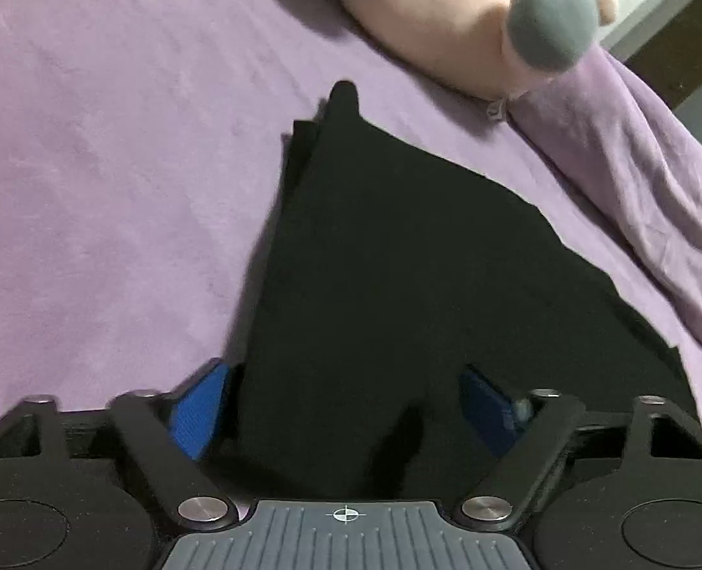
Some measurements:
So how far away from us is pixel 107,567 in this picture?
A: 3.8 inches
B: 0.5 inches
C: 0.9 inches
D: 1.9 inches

D

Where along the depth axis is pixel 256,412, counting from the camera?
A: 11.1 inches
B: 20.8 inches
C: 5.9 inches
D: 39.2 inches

C

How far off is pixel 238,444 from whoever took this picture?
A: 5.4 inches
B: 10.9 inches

A

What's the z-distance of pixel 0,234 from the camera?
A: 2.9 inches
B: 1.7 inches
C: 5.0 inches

C

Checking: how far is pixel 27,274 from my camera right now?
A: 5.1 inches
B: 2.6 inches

A

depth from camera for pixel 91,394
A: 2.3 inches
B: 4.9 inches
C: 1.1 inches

B

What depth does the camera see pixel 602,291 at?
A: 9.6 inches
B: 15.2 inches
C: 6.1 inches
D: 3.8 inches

B

